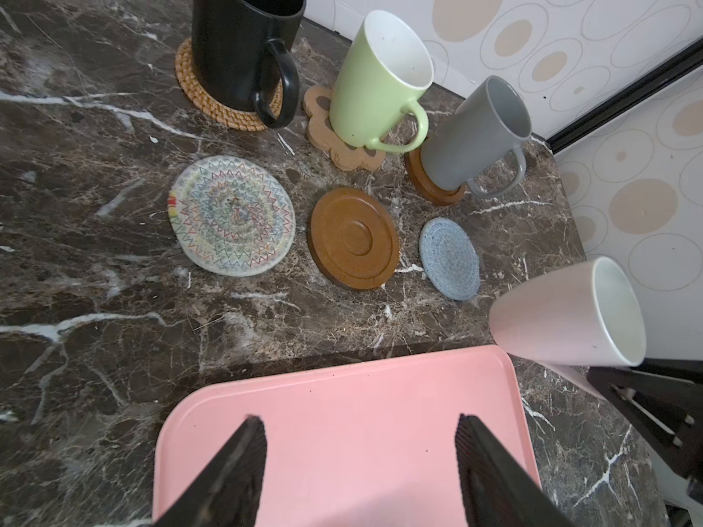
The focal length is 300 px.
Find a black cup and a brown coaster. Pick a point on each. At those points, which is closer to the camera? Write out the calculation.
Black cup: pixel (244, 32), depth ≈ 23.0 cm
Brown coaster: pixel (353, 242), depth ≈ 32.1 cm
Comparison: 23.0 < 32.1
Answer: black cup
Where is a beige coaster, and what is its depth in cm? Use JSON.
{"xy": [351, 157], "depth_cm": 35.4}
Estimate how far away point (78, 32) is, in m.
0.25
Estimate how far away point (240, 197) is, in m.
0.27
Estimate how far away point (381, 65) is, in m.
0.26
